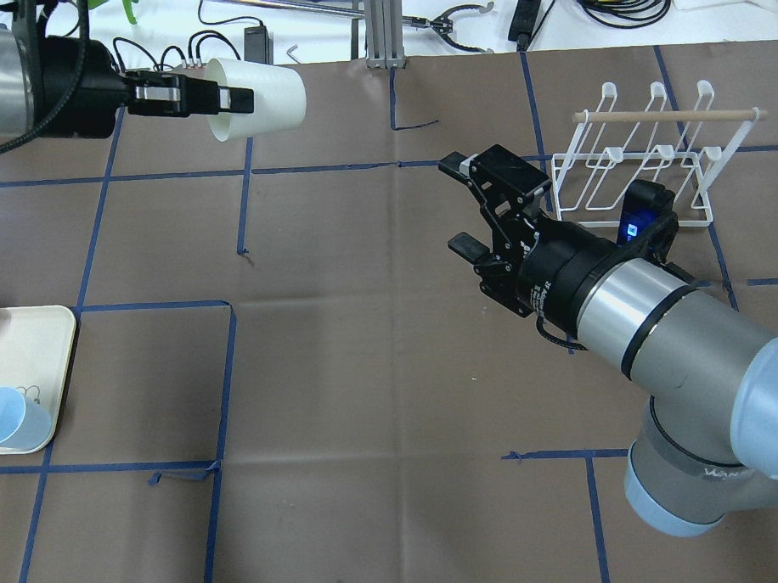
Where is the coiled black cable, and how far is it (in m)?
(618, 14), 1.204 m
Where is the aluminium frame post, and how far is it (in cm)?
(384, 46), 102.6 cm
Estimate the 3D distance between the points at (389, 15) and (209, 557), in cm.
85.0
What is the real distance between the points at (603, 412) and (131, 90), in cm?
67.2
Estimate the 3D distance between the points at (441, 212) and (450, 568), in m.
0.52
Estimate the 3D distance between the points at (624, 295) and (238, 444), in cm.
58.1
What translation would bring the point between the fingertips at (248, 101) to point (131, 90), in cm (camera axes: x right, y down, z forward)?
-6.8, 2.5, -9.9
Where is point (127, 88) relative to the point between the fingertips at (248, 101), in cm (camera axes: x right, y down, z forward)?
-7.0, 2.5, -10.0
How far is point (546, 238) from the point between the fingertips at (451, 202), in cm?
12.8
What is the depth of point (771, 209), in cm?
90.8
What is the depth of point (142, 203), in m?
0.98
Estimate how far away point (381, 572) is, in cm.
73.1
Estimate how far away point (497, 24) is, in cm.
121.0
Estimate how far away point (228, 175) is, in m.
0.99
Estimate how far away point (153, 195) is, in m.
0.99
